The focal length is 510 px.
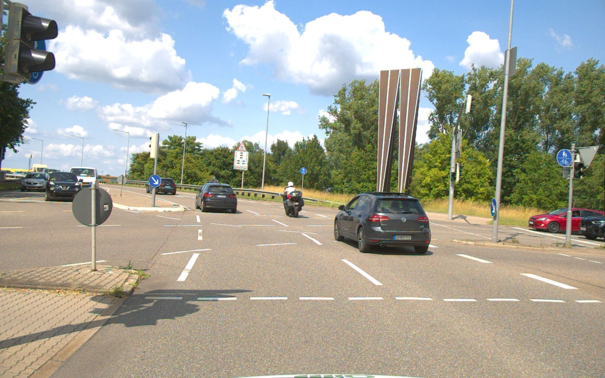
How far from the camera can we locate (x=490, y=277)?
31.4 ft

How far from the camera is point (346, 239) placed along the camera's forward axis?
14.9m

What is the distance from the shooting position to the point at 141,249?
11.4m

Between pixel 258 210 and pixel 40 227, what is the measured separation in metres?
14.7

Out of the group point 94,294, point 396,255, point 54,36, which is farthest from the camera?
point 396,255

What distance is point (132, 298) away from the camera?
681cm

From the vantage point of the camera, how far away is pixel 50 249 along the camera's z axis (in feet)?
34.9

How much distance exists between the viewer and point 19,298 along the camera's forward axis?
620 cm

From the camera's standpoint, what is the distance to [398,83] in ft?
153

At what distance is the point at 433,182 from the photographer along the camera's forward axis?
76.1m

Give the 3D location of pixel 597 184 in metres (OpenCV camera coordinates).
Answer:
(37.42, -0.17, 65.59)

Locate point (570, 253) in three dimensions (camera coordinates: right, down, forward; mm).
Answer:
(7827, 1927, 15167)

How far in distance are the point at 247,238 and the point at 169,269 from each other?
18.8 feet

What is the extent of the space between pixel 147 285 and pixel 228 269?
1977 mm

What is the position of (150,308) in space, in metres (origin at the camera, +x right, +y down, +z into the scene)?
(-1.99, 1.48, 6.46)

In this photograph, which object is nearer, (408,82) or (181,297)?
(181,297)

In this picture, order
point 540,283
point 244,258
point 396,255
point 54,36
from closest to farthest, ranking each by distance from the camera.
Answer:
point 54,36
point 540,283
point 244,258
point 396,255

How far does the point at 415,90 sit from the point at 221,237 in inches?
1350

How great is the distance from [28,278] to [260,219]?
1600 cm

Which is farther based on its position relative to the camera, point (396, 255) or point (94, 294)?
point (396, 255)

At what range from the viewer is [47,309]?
230 inches

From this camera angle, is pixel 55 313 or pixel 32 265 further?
pixel 32 265

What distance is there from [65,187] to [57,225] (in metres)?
12.8
